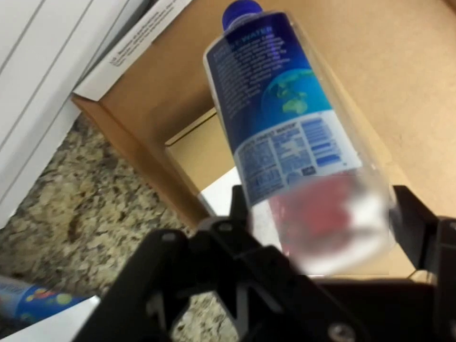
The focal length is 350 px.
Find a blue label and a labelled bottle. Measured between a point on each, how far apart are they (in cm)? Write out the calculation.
Blue label: pixel (288, 140), depth ≈ 14.2 cm
Labelled bottle: pixel (320, 198), depth ≈ 13.6 cm
Gap across the image ≈ 2.6 cm
Depth gap = 14.2 - 13.6 = 0.6 cm
Total distance = √(gap across the image² + depth gap²) = √(2.6² + 0.6²) = 2.7 cm
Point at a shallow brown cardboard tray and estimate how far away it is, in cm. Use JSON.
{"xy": [453, 93], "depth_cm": 33.5}
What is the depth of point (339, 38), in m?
0.34
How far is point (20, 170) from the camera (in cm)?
32.8
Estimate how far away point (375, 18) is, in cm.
33.8
